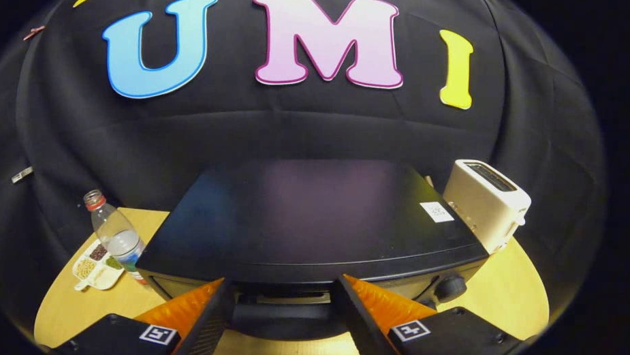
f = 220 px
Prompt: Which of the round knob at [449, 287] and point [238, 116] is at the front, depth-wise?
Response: the round knob at [449, 287]

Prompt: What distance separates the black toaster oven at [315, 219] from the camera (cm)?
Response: ~19.6cm

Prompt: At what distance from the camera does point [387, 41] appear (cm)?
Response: ~43.9cm

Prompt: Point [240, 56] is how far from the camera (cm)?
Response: ~40.4cm

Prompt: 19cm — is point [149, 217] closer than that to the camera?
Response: no

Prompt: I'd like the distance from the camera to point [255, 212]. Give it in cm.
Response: ~19.9cm

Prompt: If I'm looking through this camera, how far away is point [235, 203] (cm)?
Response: ~21.2cm

